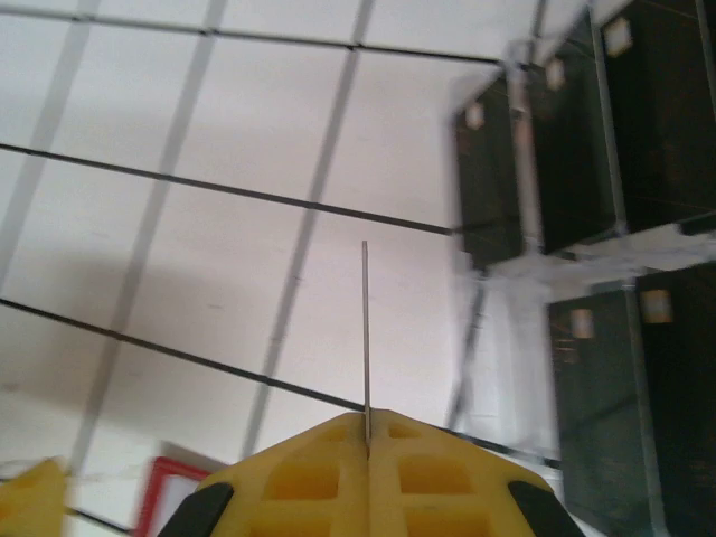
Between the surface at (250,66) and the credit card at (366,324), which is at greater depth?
In terms of distance to the camera, between the surface at (250,66) and the credit card at (366,324) the larger belongs to the surface at (250,66).
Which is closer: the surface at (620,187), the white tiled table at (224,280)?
Of the surface at (620,187) and the white tiled table at (224,280), nearest the camera position is the surface at (620,187).
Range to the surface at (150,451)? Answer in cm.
From where the picture was taken, the surface at (150,451) is about 24.6 cm away.
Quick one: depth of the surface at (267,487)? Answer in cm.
The range from the camera to the surface at (267,487) is 6.5 cm.
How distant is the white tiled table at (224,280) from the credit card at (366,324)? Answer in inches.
The vector from the credit card at (366,324) to the white tiled table at (224,280) has a length of 3.4 in.
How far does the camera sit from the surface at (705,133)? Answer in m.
From the lens, the surface at (705,133) is about 0.135 m away.
